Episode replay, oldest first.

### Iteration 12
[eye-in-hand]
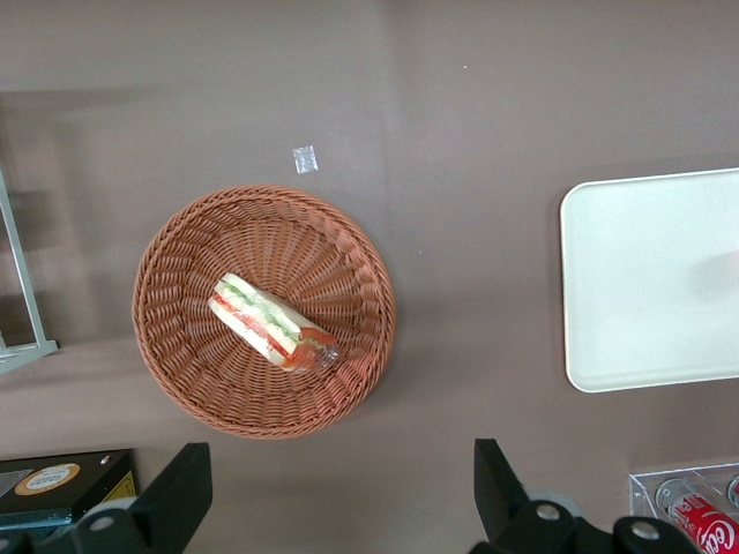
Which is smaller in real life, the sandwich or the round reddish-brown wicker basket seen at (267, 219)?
The sandwich

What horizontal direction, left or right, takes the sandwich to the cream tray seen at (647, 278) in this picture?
Right

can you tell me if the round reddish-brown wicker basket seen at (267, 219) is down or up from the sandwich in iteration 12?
Up


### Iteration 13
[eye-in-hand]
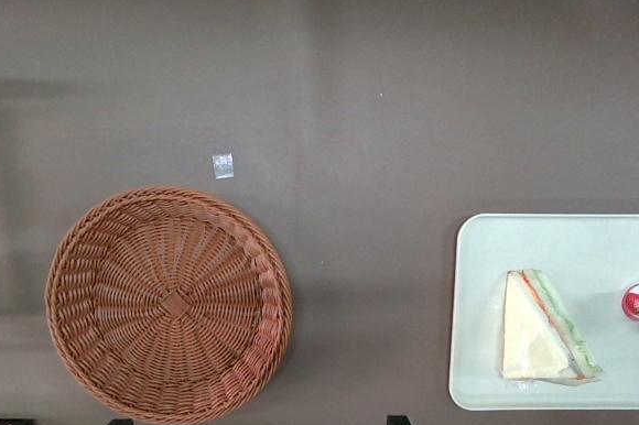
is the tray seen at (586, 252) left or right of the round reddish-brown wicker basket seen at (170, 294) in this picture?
Right

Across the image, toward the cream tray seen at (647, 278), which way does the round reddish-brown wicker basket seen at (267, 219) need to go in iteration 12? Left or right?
Right

